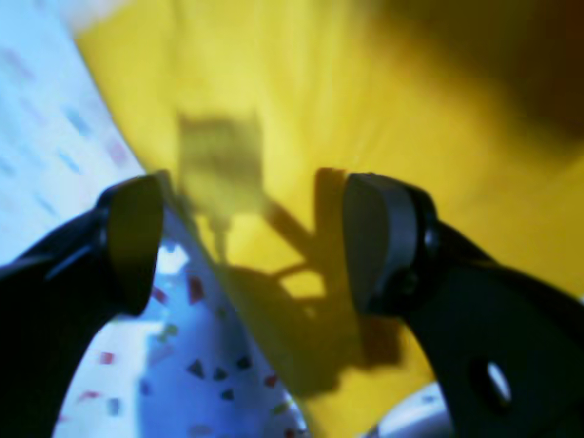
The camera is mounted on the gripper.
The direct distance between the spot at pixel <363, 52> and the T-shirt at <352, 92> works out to 0.017 m.
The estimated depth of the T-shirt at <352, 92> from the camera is 0.148 m.
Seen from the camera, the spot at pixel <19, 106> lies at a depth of 0.154 m.
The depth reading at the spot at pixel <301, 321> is 0.155 m.
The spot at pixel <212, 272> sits 0.157 m from the camera.
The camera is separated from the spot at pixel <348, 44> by 0.145 m.
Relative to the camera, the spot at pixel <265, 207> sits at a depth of 0.150 m.
